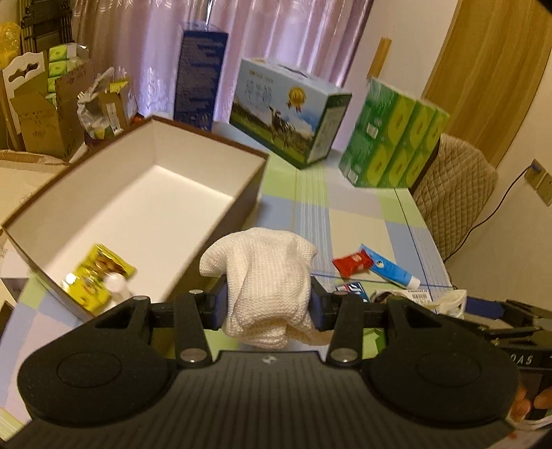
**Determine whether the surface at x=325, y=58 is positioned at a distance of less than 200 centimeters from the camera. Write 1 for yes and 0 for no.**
1

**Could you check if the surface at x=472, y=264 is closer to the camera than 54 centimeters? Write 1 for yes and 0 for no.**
0

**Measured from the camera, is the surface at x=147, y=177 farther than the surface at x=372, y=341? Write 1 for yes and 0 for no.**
1

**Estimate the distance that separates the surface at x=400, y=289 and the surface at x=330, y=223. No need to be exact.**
roughly 19 centimeters

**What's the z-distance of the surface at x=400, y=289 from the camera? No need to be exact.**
roughly 43 centimeters

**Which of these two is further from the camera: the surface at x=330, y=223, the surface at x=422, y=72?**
the surface at x=422, y=72

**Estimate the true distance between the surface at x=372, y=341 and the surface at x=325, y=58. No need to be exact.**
roughly 140 centimeters

